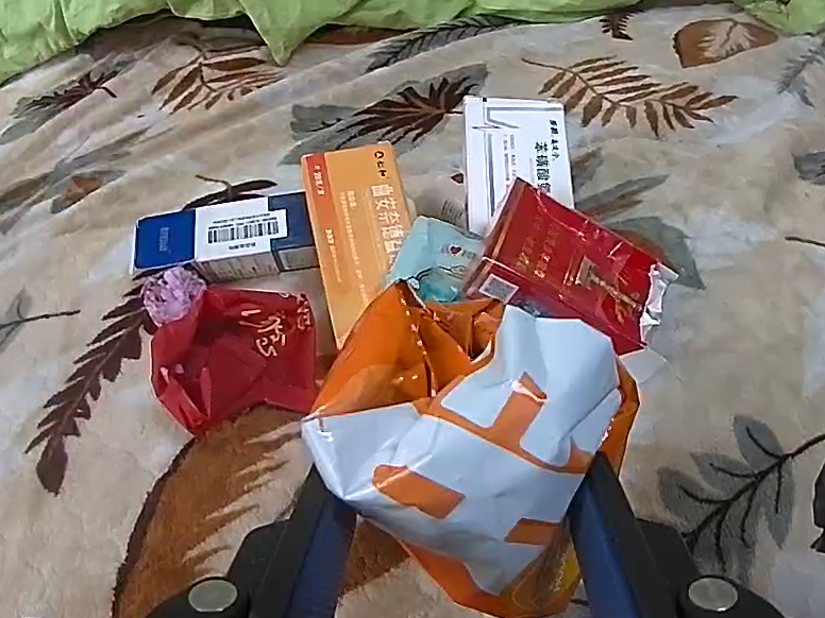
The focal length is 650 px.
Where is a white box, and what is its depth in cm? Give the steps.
Position in the image: (520, 157)
Opposite edges: (463, 167), (569, 162)
Span in the image = √((569 − 463)² + (167 − 162)²) = 106 px
True span ≈ 5.2 cm
Depth = focal length × true span ÷ span in the image = 650 × 5.2 ÷ 106 = 31.9 cm
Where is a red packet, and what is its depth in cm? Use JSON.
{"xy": [562, 263], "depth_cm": 26.6}
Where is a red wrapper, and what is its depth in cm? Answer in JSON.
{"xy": [228, 354], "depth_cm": 25.0}
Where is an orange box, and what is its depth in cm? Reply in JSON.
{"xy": [355, 232], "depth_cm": 29.1}
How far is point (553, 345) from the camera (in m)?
0.101
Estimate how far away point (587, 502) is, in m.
0.103
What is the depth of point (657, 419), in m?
0.252
